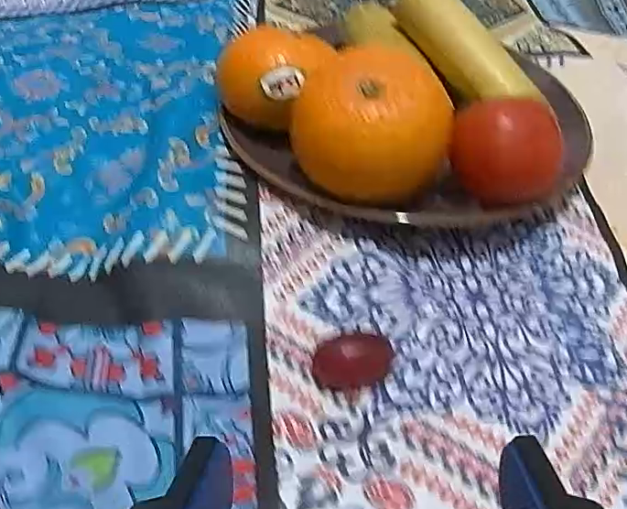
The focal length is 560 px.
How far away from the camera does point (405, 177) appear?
0.700 ft

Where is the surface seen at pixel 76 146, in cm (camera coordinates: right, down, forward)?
(-11.9, -5.5, 26.1)

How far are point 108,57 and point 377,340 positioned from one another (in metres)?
0.25

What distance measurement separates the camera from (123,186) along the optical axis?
253mm

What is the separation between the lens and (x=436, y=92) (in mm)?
212

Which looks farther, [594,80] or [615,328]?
[594,80]

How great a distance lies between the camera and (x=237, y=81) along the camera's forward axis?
0.25 m

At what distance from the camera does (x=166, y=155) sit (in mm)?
251

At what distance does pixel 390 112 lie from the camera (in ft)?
0.67

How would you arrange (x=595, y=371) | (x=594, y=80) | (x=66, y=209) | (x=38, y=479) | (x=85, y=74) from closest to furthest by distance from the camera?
(x=38, y=479) → (x=595, y=371) → (x=66, y=209) → (x=85, y=74) → (x=594, y=80)

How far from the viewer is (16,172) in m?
0.24

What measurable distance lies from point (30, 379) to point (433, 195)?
0.17 metres

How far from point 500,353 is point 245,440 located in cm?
10.0

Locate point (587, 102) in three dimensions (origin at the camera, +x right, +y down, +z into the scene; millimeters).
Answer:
(172, -101, 322)

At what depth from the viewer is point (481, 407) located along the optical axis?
0.19 meters

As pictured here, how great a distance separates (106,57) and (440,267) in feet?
0.80

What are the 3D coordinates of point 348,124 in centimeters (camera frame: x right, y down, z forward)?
(1.2, -4.8, 20.4)

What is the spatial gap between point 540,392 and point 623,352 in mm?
47

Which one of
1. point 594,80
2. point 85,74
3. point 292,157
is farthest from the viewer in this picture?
point 594,80

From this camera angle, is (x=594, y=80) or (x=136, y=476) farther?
(x=594, y=80)

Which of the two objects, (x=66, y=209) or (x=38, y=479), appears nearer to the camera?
(x=38, y=479)

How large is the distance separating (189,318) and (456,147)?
125 mm

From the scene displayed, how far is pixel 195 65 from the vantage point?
307mm
